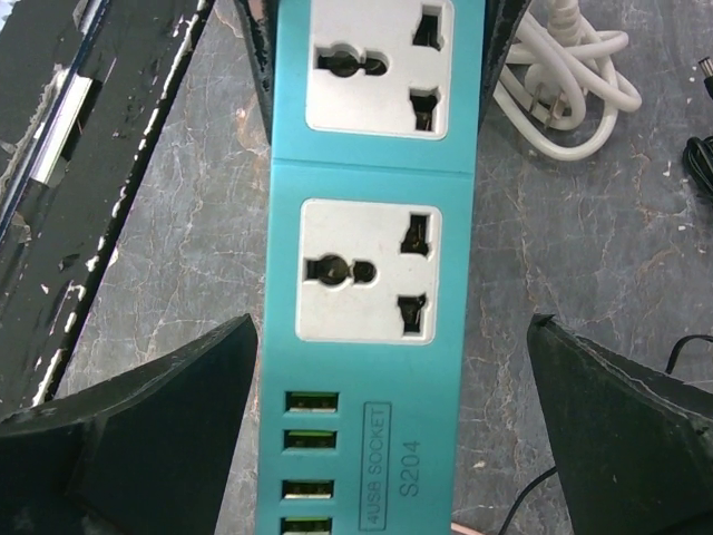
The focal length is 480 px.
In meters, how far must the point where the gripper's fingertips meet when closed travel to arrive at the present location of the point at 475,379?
0.114

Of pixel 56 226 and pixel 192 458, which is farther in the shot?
pixel 56 226

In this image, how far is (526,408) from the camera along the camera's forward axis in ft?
0.776

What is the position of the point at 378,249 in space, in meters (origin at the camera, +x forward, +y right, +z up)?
(0.115, 0.005, 0.004)

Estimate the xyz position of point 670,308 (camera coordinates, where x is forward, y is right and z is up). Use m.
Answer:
(0.237, 0.163, -0.021)

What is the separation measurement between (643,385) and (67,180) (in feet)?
1.025

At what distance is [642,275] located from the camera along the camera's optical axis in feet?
0.793

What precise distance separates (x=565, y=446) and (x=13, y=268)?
0.301 m

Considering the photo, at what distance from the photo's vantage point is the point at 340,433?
11.7 centimetres

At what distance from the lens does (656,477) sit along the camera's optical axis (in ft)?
0.236

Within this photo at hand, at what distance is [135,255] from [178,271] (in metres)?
0.027

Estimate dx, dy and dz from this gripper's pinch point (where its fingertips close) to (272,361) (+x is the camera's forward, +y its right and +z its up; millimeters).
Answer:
(-33, -30, -5)

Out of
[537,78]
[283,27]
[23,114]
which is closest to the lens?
[283,27]

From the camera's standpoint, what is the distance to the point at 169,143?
29.1 centimetres

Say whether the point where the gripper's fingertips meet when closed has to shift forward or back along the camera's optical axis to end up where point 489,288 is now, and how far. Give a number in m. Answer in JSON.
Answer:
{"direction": "forward", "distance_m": 0.102}

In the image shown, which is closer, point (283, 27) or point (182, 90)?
point (283, 27)

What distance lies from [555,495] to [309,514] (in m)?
0.162

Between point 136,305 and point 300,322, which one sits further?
point 136,305

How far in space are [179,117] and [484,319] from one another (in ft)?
0.693

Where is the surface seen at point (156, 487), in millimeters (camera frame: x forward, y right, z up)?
(90, -36, -40)

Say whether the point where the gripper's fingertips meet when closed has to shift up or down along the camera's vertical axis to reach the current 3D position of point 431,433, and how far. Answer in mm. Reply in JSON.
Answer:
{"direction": "down", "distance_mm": 24}

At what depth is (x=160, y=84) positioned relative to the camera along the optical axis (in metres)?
0.300

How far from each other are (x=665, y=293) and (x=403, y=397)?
194mm

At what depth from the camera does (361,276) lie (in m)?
0.118

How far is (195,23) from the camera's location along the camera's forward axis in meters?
0.305

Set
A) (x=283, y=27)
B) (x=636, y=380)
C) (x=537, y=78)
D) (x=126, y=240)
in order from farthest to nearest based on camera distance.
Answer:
1. (x=126, y=240)
2. (x=537, y=78)
3. (x=283, y=27)
4. (x=636, y=380)

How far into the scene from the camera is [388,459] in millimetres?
118
